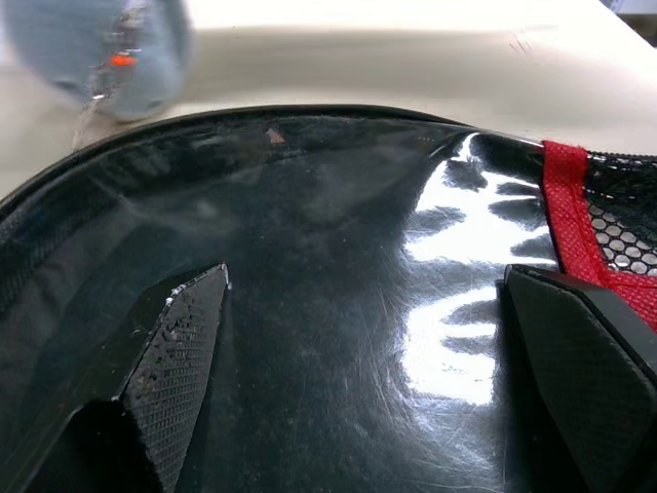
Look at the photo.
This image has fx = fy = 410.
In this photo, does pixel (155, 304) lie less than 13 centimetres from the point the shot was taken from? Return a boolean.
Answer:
True
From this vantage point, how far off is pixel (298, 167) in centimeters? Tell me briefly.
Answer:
The distance between the lens and pixel (298, 167) is 13.0 centimetres.
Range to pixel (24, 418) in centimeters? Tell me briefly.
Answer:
Pixel (24, 418) has a depth from the camera of 8.6 centimetres.
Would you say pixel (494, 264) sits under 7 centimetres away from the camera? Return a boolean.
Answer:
False
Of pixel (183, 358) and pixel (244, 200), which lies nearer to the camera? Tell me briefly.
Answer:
For pixel (183, 358) versus pixel (244, 200), closer to the camera is pixel (183, 358).
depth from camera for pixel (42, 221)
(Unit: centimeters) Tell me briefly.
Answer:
From the lens, pixel (42, 221) is about 10.9 centimetres away.
